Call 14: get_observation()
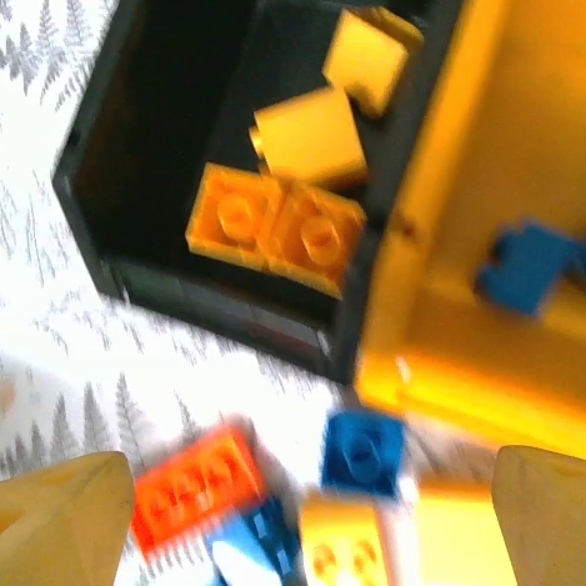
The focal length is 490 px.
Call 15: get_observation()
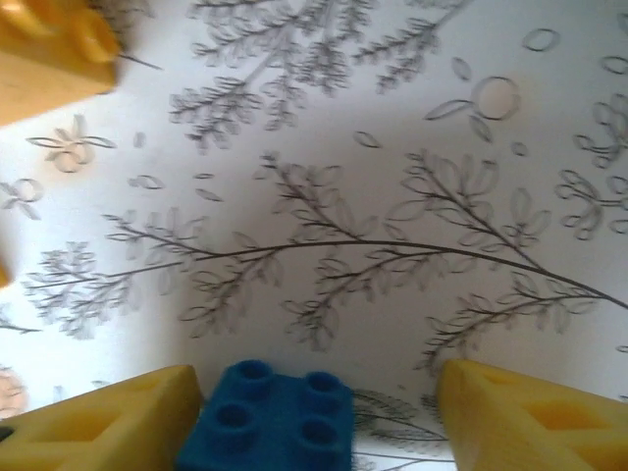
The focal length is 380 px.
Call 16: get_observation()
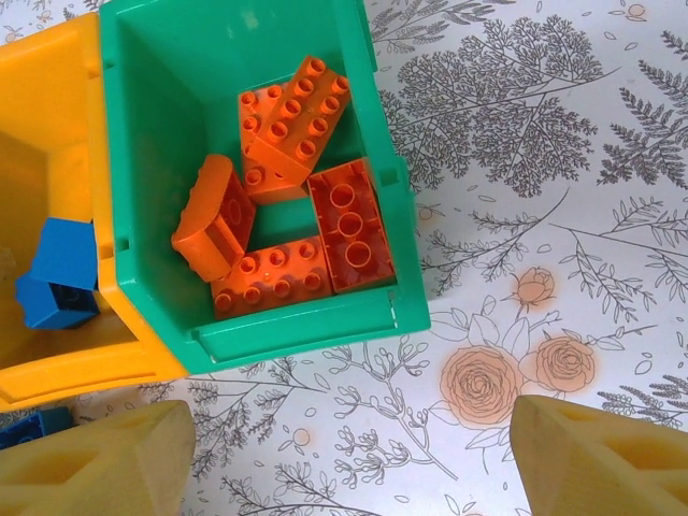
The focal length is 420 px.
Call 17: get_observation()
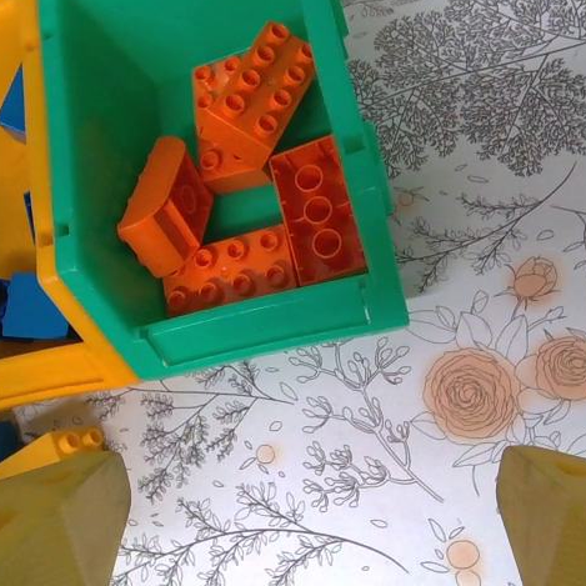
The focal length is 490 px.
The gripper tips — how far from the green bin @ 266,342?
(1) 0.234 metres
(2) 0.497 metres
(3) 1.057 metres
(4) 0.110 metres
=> 4
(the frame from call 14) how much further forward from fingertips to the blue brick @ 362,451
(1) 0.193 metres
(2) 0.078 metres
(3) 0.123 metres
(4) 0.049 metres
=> 2
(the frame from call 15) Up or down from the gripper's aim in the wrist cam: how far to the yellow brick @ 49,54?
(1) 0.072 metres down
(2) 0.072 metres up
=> 2
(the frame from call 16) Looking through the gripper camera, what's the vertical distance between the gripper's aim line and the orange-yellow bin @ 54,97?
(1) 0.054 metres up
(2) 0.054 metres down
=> 1
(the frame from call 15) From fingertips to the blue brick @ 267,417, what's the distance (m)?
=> 0.016 metres
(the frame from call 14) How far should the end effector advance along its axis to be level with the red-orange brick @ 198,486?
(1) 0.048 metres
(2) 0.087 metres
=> 2
